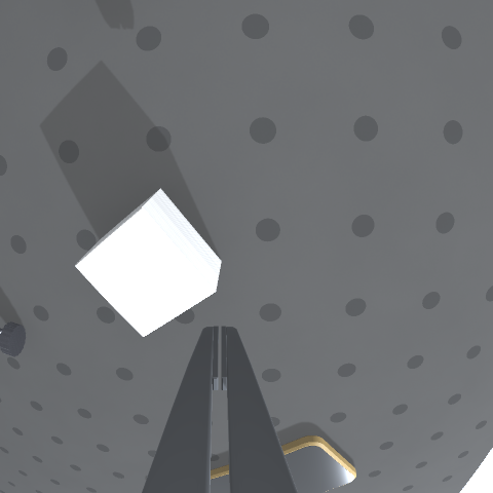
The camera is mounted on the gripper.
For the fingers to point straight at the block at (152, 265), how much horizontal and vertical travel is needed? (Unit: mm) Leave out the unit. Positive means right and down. (-24, -12)
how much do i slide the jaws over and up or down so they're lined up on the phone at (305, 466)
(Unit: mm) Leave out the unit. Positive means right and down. (55, 146)
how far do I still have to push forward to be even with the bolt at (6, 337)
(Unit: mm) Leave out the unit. 44
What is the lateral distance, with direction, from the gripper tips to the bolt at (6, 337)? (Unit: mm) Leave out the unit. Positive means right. -117
